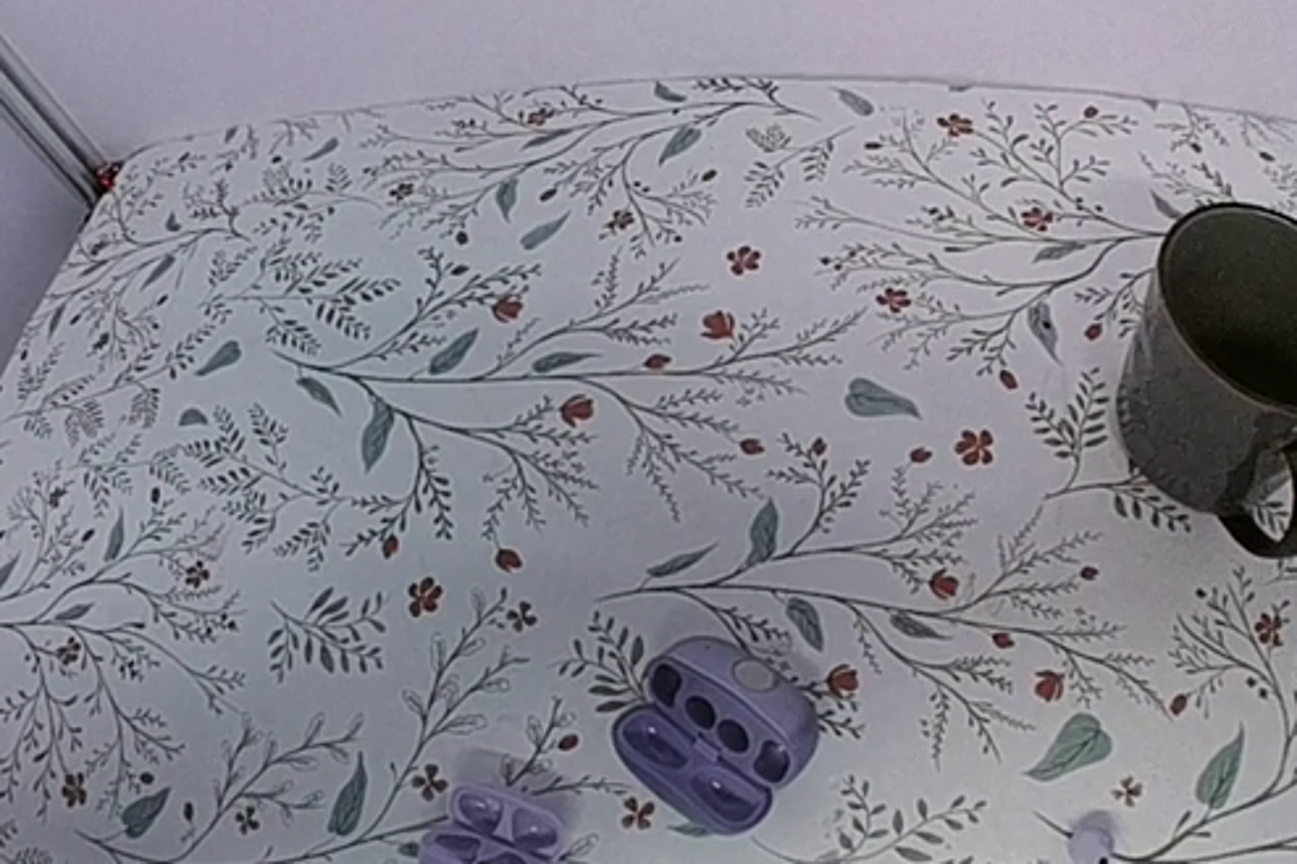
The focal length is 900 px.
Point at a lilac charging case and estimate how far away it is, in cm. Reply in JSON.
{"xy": [723, 731], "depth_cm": 28.8}
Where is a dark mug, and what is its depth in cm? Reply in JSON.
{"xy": [1256, 350], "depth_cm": 27.6}
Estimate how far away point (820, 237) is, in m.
0.401
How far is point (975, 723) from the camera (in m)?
0.285
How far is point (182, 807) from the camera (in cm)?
36.0
